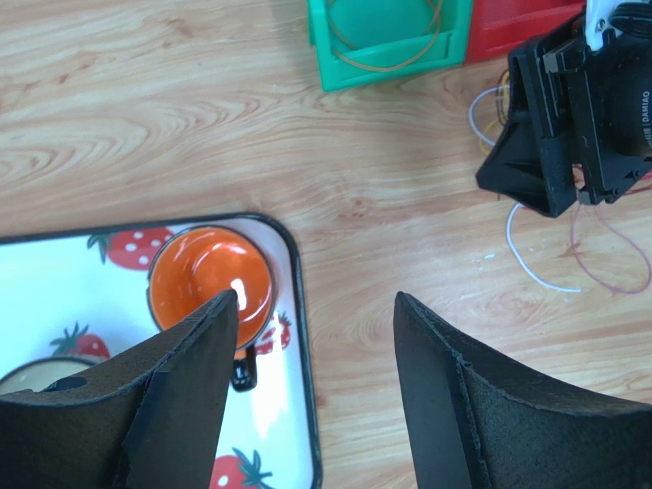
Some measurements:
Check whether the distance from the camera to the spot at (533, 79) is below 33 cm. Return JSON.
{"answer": true}
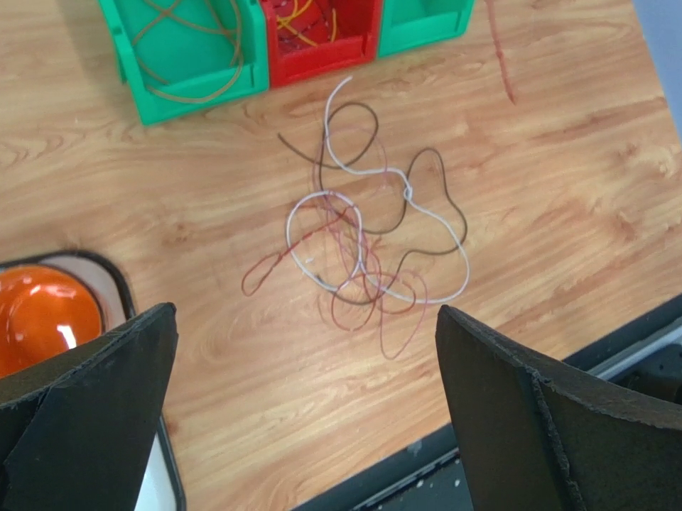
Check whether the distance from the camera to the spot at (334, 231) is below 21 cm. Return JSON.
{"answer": false}
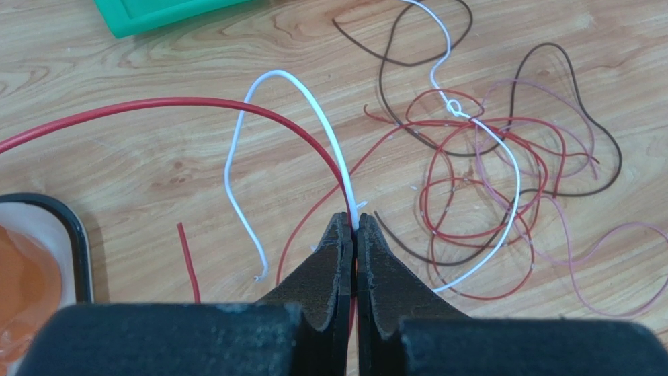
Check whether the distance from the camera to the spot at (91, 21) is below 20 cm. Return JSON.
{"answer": false}
